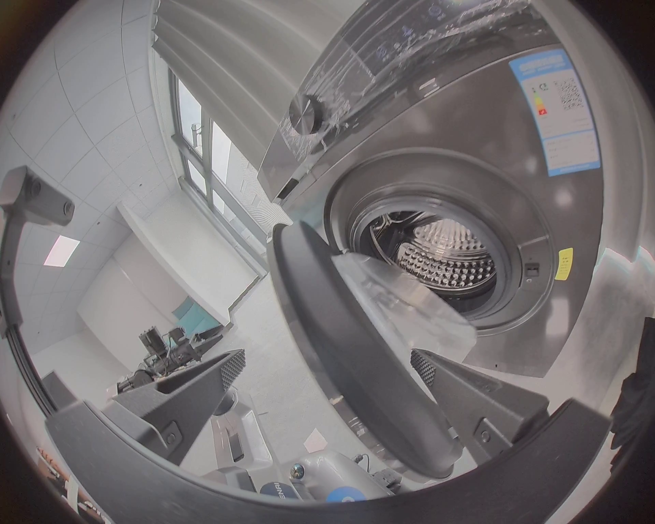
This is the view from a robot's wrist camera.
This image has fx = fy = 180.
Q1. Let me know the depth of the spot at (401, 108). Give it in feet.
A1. 0.5 ft

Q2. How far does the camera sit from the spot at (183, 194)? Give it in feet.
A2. 9.7 ft

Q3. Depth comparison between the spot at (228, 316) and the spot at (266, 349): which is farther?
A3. The spot at (228, 316)

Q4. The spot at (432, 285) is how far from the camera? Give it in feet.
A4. 1.4 ft

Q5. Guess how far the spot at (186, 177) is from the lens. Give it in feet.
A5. 9.4 ft

